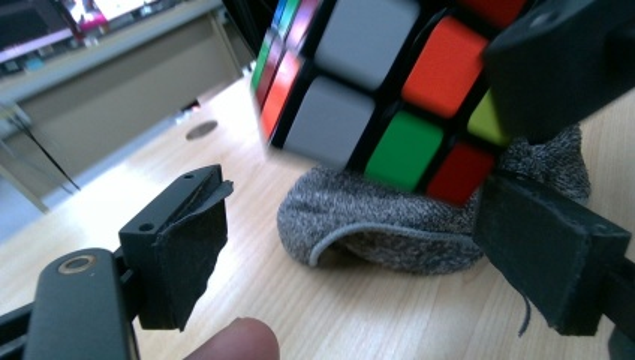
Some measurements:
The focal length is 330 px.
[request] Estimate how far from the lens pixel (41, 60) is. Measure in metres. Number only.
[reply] 1.350
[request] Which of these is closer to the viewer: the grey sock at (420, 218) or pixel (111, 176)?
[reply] grey sock at (420, 218)
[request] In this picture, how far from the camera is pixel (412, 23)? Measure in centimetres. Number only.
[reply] 7.6
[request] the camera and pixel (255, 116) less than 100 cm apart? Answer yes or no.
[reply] yes
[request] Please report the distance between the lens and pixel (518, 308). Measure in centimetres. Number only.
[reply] 15.8
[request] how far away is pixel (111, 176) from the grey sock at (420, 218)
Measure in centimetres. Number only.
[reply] 42.2
